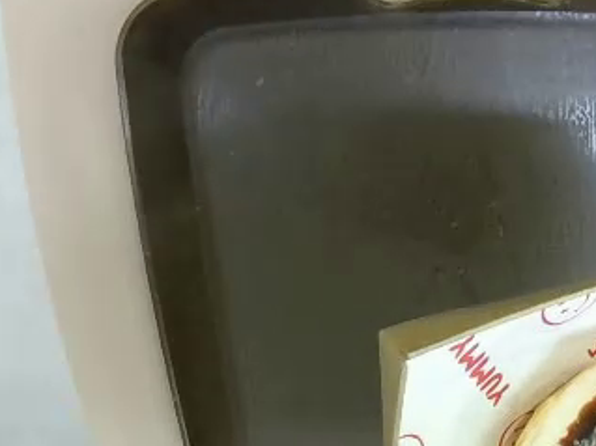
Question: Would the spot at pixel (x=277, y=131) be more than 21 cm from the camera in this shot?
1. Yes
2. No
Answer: 1

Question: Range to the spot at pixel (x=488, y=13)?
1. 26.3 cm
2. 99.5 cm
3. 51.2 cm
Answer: 1

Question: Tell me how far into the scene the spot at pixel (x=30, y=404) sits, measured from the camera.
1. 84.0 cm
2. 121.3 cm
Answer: 2

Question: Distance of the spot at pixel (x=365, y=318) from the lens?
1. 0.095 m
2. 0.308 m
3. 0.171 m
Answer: 2

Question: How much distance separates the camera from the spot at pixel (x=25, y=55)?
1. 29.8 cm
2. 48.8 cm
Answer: 1

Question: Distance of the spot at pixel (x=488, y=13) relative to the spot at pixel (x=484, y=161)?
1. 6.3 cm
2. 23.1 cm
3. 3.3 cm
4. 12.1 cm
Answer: 1

